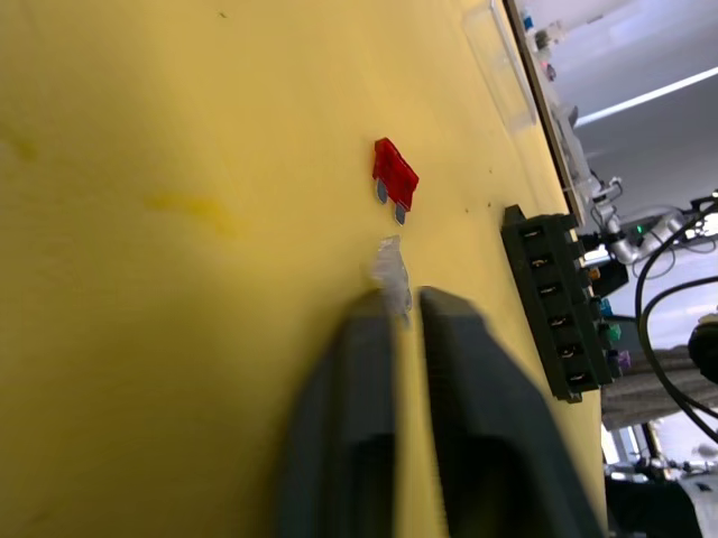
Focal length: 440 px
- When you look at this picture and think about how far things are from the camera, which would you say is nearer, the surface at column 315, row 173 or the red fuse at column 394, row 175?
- the surface at column 315, row 173
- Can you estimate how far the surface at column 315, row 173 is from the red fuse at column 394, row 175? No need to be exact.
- 3 centimetres
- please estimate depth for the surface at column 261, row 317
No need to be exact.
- 7 centimetres
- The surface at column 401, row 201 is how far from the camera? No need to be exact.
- 13 centimetres
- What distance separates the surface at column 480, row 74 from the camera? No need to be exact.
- 30 centimetres
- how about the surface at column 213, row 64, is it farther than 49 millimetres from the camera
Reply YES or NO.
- YES
